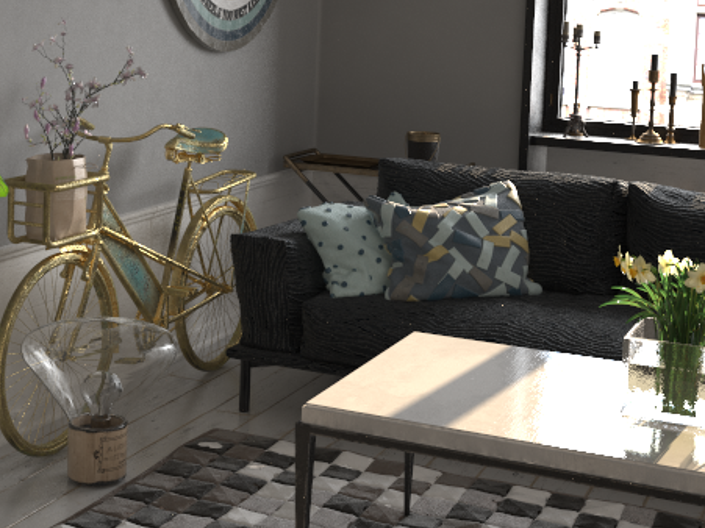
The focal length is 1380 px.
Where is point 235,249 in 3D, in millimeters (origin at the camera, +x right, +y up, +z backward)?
(-383, 50, -4527)

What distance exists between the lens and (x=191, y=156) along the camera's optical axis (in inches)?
184

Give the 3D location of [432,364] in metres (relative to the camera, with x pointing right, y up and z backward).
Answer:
(0.19, -0.24, -3.38)

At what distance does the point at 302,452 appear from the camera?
305 centimetres

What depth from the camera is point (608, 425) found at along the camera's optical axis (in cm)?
299

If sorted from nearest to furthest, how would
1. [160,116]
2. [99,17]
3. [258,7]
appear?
[99,17] → [160,116] → [258,7]

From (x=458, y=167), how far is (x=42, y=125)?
1578mm

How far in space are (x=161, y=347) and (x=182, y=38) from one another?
1.53 metres

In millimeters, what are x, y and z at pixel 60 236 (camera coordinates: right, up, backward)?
(-835, 78, -3939)

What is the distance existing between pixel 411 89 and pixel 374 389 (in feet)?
9.72

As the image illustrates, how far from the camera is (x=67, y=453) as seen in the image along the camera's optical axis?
12.9ft

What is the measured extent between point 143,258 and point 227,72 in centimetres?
111

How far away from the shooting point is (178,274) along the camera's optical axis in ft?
15.4

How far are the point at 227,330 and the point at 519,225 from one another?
4.74 ft

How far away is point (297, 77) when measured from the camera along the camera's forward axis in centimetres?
590

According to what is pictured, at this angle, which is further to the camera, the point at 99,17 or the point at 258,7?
the point at 258,7

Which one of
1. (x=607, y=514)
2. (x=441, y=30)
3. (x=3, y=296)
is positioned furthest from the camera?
(x=441, y=30)

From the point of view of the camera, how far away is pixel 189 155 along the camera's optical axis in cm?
468

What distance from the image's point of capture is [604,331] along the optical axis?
4211 millimetres

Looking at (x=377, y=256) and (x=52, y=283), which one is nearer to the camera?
(x=52, y=283)

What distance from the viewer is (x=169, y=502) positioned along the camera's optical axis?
377 cm

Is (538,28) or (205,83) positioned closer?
(205,83)

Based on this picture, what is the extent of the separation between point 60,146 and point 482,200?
1.40m
